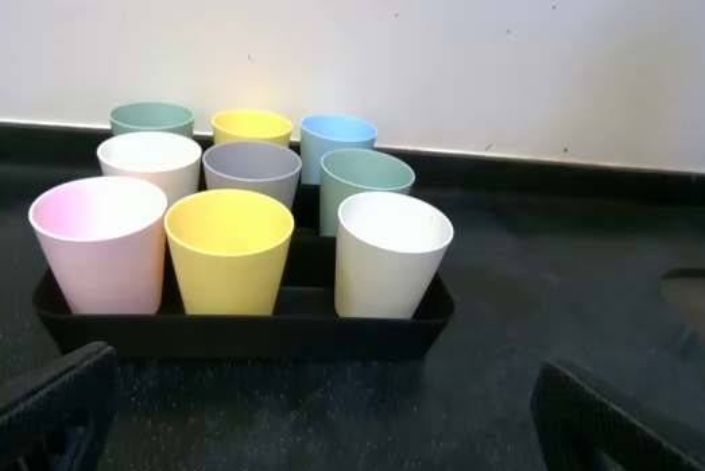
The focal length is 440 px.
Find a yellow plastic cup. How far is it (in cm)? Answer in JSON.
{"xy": [229, 224], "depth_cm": 31.4}
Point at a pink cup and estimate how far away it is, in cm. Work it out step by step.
Location: (95, 216)
Edge pixels: (97, 177), (97, 312)
Size in pixels = 312 - 177 = 135 px
Actual size ≈ 9.2 cm
Distance = focal length · actual size / size in pixels = 440 · 9.2 / 135 = 30.0 cm
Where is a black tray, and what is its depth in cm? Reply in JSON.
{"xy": [302, 332], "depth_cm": 28.2}
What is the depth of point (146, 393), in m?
0.27
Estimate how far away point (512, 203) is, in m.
0.56
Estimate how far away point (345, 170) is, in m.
0.41
